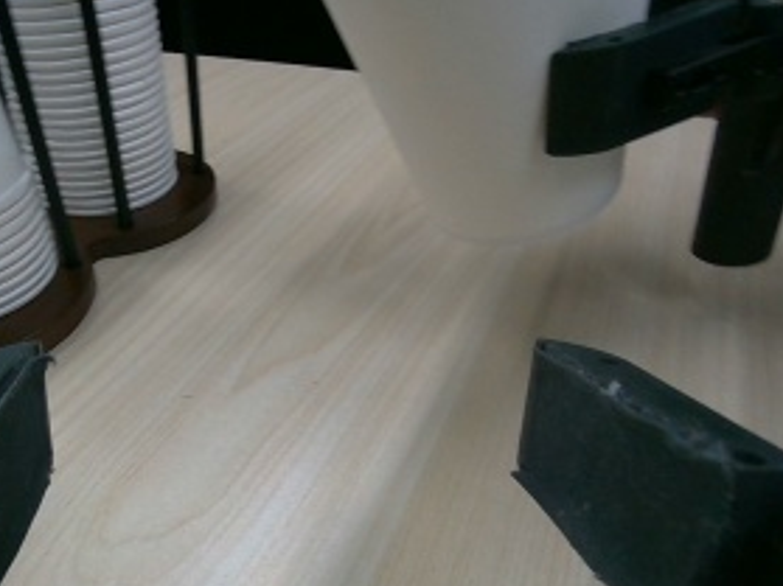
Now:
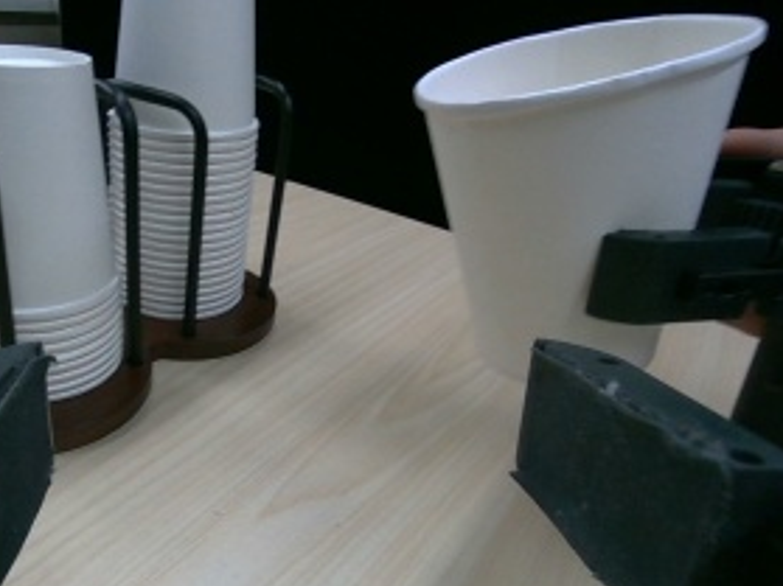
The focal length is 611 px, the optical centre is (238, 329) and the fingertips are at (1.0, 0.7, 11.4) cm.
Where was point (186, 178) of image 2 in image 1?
[79, 47]
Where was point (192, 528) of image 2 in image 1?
[164, 416]
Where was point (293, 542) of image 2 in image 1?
[271, 408]
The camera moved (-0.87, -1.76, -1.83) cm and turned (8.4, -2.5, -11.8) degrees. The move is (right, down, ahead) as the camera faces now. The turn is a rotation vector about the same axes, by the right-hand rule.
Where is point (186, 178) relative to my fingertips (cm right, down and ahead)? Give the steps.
Match in image 1: (79, 47)
Lens distortion: small
Corrected for the turn = (79, 47) rotated by (-8.4, 2.5, 11.8) degrees = (163, 129)
Shift in y = 129 - 178 = -49 px
Pixels from centre = 129 - 329 = -200 px
Depth = (focal length · move down - pixels from centre · move ahead) / shift = (611 · (-1.76) - (-200) · (-1.83)) / (-49) = (-1075.36 - 366) / (-49) = -1441.36 / (-49) = 29.4 cm
Right of the camera = (x - centre x) · depth / focal length = (186 - 238) · 29.4 / 611 = -2.5 cm
Down from the camera = (y - centre y) · depth / focal length = (178 - 329) · 29.4 / 611 = -7.3 cm
From the fingertips = (right, down, depth) - fingertips = (-2.5, -7.3, 29.4) - (1.0, 0.7, 11.4) = (-3.5, -8.0, 18.0) cm
Is that point where the fingertips would close? no
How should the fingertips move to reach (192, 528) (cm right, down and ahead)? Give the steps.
Match in image 1: (164, 416)
Lens distortion: small
Corrected for the turn = (164, 416) rotated by (-8.4, 2.5, 11.8) degrees = (163, 494)
Shift in y = 494 - 528 = -34 px
Pixels from centre = 494 - 329 = 165 px
Depth = (focal length · move down - pixels from centre · move ahead) / shift = (611 · (-1.76) - 165 · (-1.83)) / (-34) = (-1075.36 - (-301.95)) / (-34) = -773.41 / (-34) = 22.7 cm
Right of the camera = (x - centre x) · depth / focal length = (192 - 238) · 22.7 / 611 = -1.7 cm
Down from the camera = (y - centre y) · depth / focal length = (528 - 329) · 22.7 / 611 = 7.4 cm
From the fingertips = (right, down, depth) - fingertips = (-1.7, 7.4, 22.7) - (1.0, 0.7, 11.4) = (-2.7, 6.7, 11.3) cm
Is that point where the fingertips would close? no
